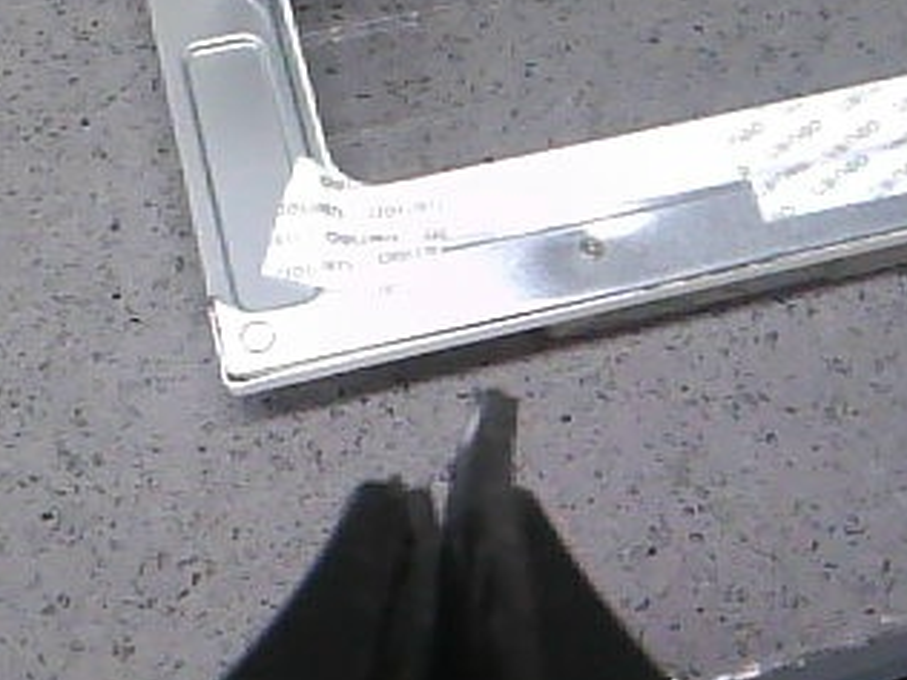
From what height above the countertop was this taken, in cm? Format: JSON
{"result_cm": 29.9}
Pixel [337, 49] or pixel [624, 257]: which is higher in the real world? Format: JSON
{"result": "pixel [624, 257]"}
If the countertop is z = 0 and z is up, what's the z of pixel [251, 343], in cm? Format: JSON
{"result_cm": 3.5}
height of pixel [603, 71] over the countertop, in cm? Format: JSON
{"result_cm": 0.0}
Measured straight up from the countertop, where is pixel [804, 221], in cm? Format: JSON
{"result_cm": 3.4}
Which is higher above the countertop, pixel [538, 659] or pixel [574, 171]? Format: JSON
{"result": "pixel [538, 659]"}
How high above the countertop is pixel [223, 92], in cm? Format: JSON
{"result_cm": 3.8}
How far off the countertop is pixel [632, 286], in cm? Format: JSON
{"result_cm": 3.3}
